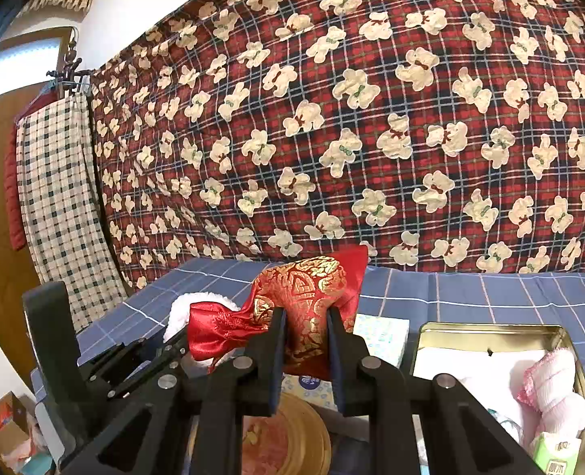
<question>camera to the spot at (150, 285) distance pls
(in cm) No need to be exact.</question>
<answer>54 cm</answer>
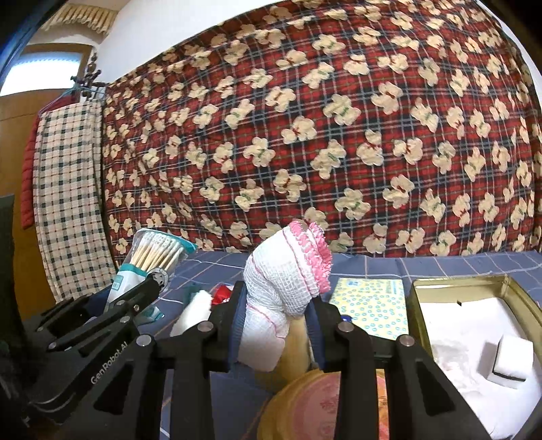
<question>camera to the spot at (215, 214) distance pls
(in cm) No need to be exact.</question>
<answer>54 cm</answer>
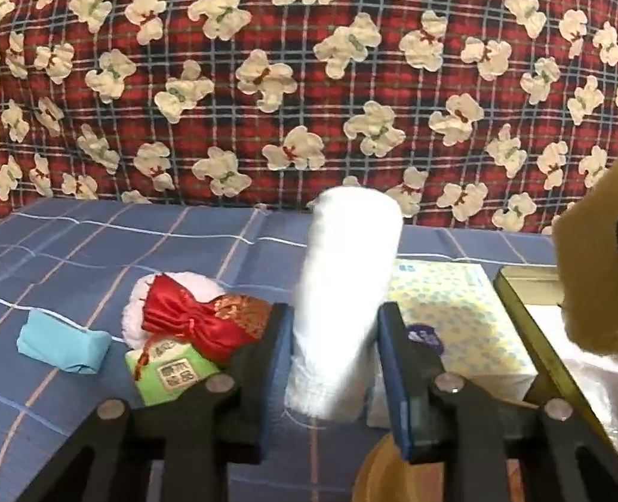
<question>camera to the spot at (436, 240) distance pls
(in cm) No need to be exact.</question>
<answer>44 cm</answer>
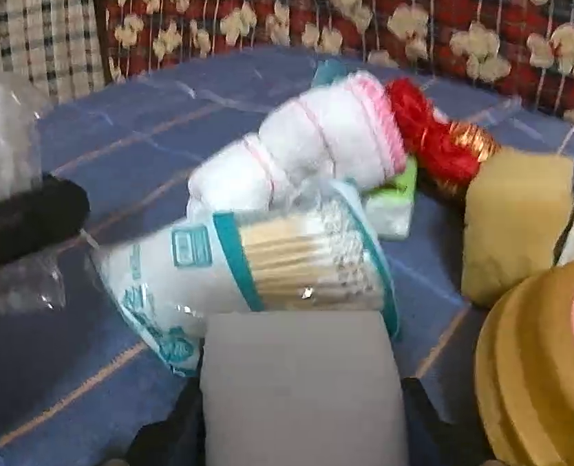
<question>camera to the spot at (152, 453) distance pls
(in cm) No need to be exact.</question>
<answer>8 cm</answer>
